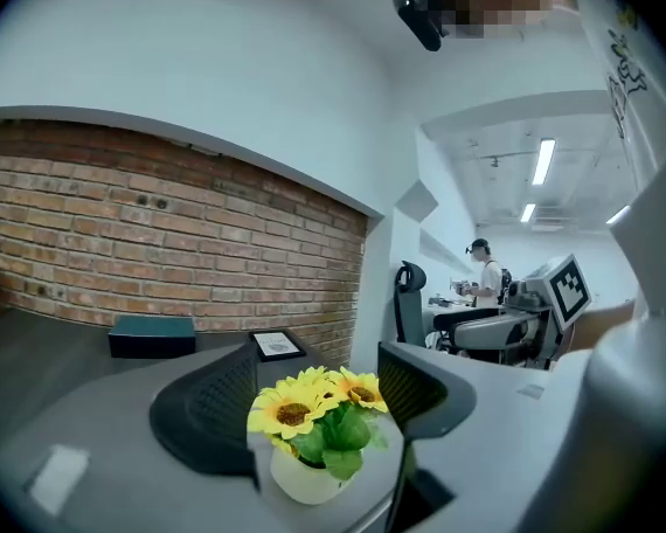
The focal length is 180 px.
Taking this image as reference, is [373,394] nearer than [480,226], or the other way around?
[373,394]

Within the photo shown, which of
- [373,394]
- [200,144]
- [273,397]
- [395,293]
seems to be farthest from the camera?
[395,293]

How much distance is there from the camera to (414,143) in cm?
89.1

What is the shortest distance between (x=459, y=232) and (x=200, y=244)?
3.363 m

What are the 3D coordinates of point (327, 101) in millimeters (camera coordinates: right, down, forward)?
(-11, -819, 678)

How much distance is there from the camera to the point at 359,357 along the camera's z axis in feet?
3.450

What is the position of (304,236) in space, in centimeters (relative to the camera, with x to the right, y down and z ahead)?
(-13.4, -14.1, 81.6)

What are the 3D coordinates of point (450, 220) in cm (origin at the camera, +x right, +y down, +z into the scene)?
(160.6, -61.7, 214.9)

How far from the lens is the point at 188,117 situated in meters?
0.332

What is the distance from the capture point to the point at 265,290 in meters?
0.706

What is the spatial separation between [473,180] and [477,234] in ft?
7.742

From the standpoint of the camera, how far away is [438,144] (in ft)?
6.348

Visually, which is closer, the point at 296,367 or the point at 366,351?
the point at 296,367

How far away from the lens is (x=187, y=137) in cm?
38.0

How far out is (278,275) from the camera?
741 millimetres

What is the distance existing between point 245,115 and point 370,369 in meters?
1.371

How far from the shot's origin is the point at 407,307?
0.861 metres

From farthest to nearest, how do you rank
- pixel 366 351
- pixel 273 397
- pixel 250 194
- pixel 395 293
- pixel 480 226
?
pixel 480 226, pixel 366 351, pixel 395 293, pixel 250 194, pixel 273 397

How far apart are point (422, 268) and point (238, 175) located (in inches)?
73.76

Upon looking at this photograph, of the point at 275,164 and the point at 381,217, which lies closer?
the point at 275,164

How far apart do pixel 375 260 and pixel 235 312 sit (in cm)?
80.3

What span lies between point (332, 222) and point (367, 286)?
44.6 cm

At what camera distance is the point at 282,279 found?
755 mm
